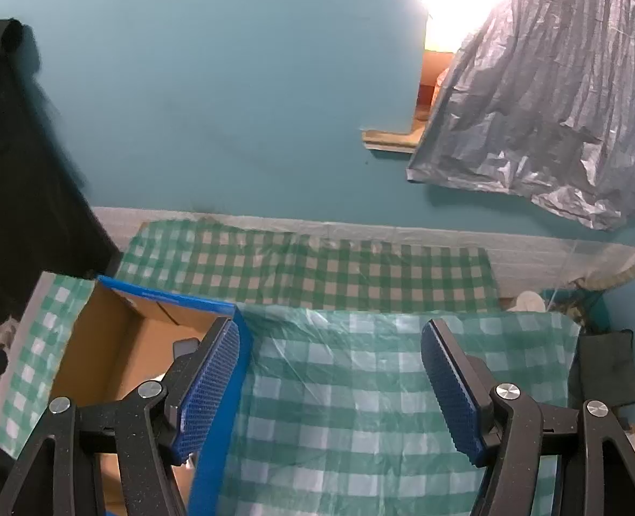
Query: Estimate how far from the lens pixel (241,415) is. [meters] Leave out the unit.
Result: 0.408
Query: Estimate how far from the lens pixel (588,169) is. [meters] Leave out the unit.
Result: 0.527
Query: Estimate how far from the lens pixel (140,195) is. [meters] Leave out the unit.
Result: 0.984
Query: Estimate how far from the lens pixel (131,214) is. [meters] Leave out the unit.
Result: 1.071
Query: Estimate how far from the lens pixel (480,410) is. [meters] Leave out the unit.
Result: 0.069
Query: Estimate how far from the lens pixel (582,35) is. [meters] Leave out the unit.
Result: 0.358
